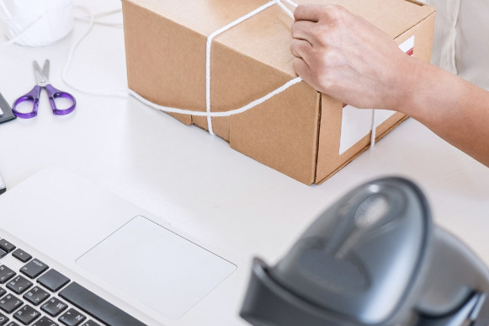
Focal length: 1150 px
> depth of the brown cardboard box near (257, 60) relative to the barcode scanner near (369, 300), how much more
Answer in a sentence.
It's 0.346 metres farther away.
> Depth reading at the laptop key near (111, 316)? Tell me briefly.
Depth: 0.827 metres.
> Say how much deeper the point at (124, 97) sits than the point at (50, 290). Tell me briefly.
Looks like 0.225 metres.
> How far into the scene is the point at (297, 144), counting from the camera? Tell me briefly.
Looks like 0.944 metres.
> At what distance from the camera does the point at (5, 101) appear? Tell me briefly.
Estimated at 1.064 metres.
